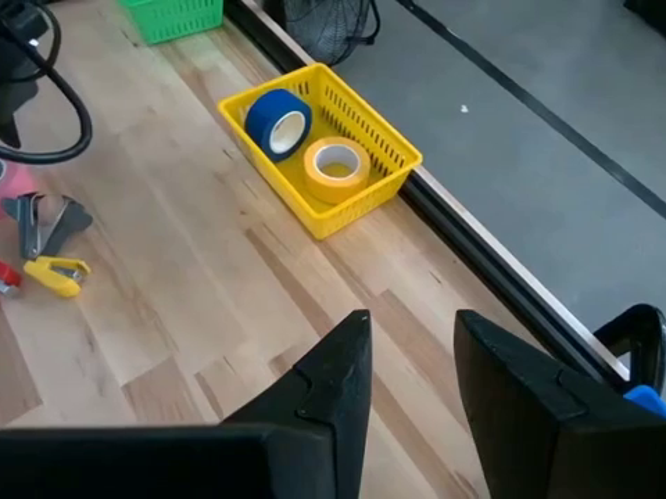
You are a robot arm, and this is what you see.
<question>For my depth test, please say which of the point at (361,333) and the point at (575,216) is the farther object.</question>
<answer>point at (575,216)</answer>
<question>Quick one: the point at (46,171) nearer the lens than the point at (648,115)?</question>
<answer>Yes.</answer>
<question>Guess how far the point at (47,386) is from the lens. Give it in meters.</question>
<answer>0.33</answer>
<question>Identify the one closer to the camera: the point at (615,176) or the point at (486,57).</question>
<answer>point at (615,176)</answer>
